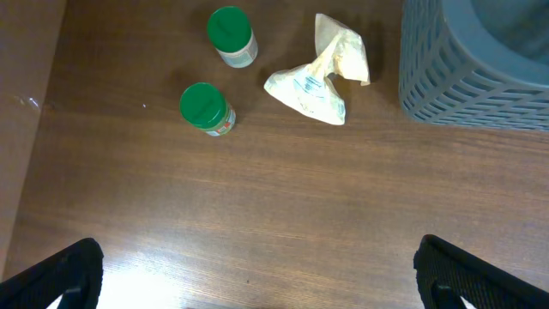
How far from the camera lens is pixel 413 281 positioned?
0.418 metres

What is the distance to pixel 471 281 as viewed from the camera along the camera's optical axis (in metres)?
0.069

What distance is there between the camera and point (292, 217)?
455mm

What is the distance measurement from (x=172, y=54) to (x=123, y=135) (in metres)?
0.177

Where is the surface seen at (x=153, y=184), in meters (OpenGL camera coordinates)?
(-0.217, -0.053, -0.495)

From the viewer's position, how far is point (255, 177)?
0.472 metres

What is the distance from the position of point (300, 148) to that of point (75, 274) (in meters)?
0.402

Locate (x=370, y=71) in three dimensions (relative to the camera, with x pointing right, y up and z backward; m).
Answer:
(0.160, 0.142, -0.471)

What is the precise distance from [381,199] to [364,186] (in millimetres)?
33

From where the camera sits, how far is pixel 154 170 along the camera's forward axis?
1.637ft

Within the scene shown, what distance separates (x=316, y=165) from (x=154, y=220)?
0.297 metres

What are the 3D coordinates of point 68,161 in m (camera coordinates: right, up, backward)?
(-0.395, -0.012, -0.526)

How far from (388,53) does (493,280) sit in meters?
0.476

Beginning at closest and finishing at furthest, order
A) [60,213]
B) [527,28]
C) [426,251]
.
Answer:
[426,251]
[527,28]
[60,213]

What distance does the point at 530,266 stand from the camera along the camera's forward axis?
40.0 centimetres

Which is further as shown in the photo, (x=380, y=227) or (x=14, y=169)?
(x=14, y=169)

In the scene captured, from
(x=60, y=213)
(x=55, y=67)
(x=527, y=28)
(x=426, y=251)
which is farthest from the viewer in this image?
(x=55, y=67)

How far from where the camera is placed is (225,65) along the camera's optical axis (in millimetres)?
508

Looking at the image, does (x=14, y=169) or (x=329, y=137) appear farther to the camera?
(x=14, y=169)

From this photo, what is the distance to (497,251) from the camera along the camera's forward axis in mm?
408

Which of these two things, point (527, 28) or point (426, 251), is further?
point (527, 28)

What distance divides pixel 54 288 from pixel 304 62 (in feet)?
1.550

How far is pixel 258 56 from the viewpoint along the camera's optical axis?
50.2 centimetres
